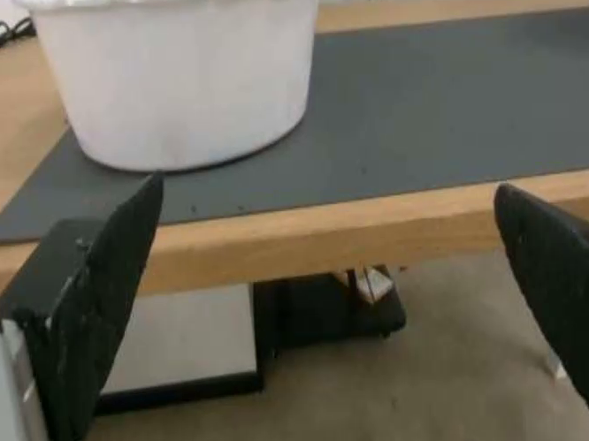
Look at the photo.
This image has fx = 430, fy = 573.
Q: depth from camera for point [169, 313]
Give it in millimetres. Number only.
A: 1120
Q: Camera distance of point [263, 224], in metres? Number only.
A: 0.254
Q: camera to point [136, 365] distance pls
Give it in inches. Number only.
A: 45.6
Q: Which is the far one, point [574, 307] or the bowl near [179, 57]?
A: bowl near [179, 57]
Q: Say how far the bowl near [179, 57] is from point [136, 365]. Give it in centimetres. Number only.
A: 103.4
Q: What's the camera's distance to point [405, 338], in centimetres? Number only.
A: 132.1
